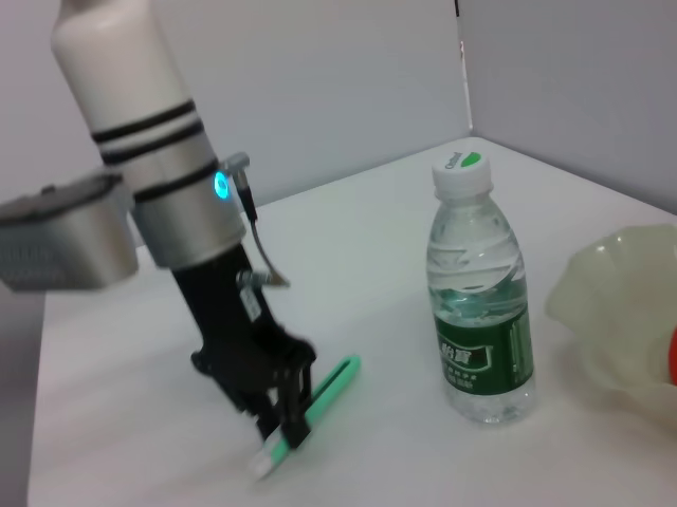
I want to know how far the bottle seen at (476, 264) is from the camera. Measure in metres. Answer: 0.367 metres
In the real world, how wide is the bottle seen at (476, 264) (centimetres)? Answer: 5.6 centimetres
